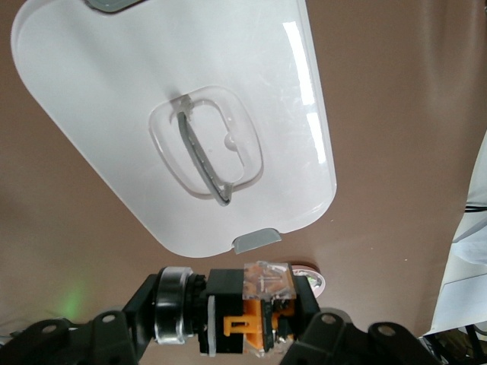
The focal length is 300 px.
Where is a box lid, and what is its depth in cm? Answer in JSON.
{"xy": [113, 136], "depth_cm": 27.5}
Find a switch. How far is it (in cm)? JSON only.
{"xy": [251, 322], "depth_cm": 12.9}
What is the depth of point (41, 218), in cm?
52.4
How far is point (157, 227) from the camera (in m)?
0.36
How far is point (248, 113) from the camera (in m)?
0.28
